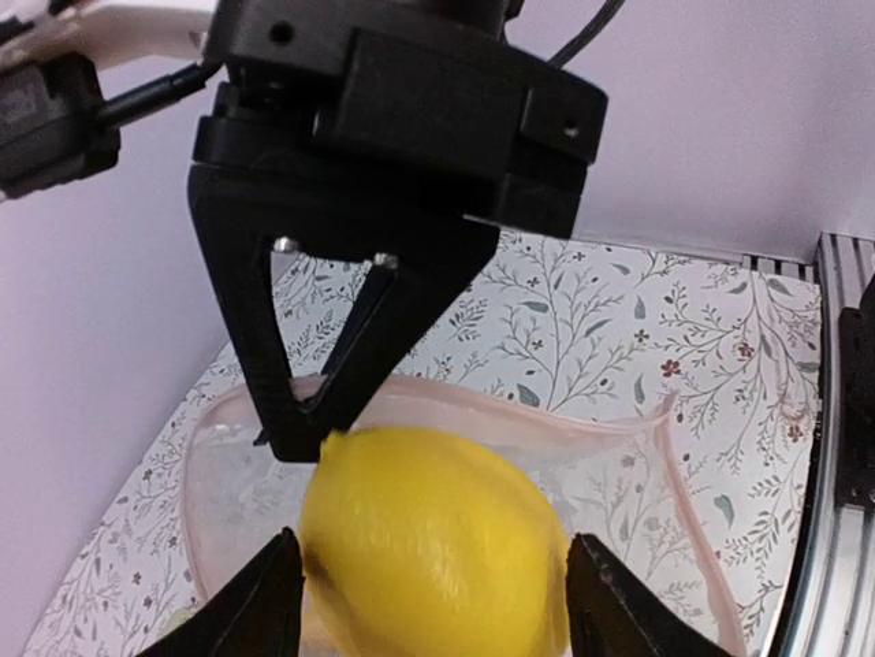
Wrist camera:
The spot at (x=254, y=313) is 31.1 cm above the table.
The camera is 36.4 cm above the table.
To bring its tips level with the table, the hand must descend 26.5 cm.
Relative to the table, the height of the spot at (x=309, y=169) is 33.2 cm.
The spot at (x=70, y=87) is 37.2 cm above the table.
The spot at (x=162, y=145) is 26.9 cm above the table.
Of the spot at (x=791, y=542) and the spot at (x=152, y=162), the spot at (x=791, y=542) is lower.
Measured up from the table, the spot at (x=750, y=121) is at 13.1 cm.
